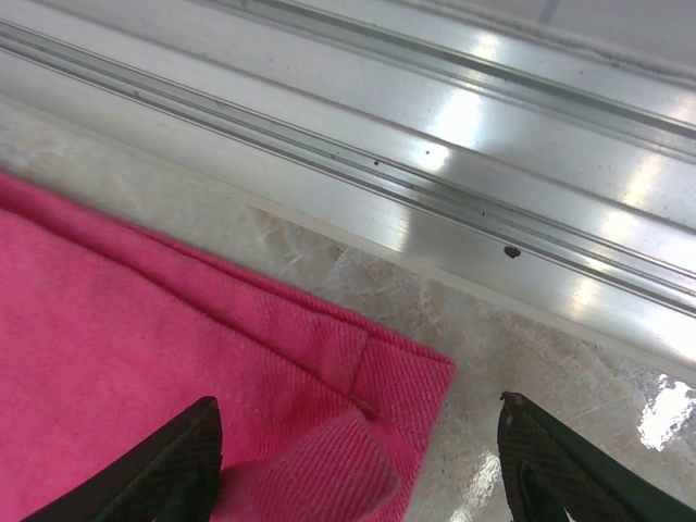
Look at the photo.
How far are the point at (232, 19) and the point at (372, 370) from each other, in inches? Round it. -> 4 inches
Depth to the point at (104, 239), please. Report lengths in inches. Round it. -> 5 inches
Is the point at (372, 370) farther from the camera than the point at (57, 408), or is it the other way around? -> the point at (57, 408)
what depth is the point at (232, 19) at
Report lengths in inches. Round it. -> 4 inches
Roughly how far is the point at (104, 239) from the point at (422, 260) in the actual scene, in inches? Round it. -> 4 inches
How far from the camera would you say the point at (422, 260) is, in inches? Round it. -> 4 inches
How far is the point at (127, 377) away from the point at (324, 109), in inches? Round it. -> 4 inches
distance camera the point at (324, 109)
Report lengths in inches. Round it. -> 4 inches
